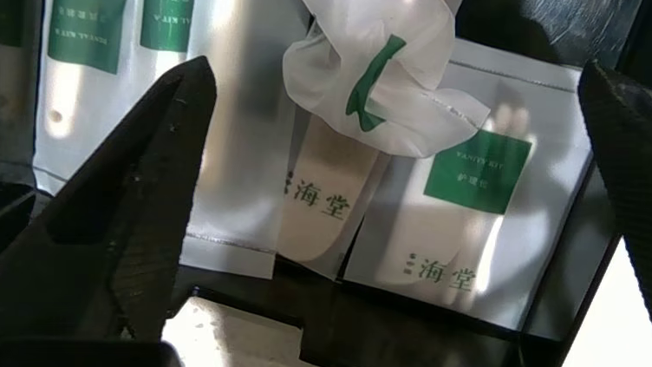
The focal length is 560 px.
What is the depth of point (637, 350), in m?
0.218
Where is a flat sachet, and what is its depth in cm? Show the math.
Location: (473, 179)
Edges: (430, 302), (530, 58)
Apparent span = sqrt((530 - 430)^2 + (302 - 58)^2) = 264 px
True span ≈ 9.4 cm
Distance = focal length * true span / apparent span = 560 * 9.4 / 264 = 19.9 cm
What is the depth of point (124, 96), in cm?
19.5
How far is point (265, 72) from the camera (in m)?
0.192
